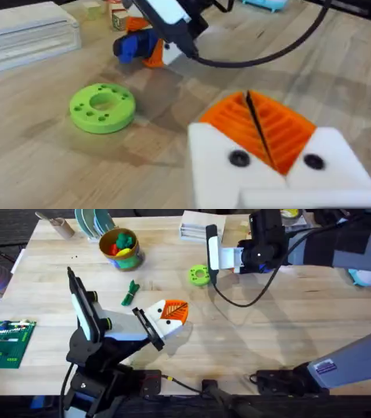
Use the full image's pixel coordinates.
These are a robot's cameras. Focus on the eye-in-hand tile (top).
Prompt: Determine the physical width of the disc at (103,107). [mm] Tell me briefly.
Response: My estimate is 87 mm.

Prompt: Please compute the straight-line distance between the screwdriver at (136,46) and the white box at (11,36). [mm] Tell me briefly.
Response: Around 207 mm, point to point.

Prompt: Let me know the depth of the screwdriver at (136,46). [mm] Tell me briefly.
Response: I'd estimate 470 mm.

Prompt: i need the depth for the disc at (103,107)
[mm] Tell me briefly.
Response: It's roughly 409 mm from the lens.

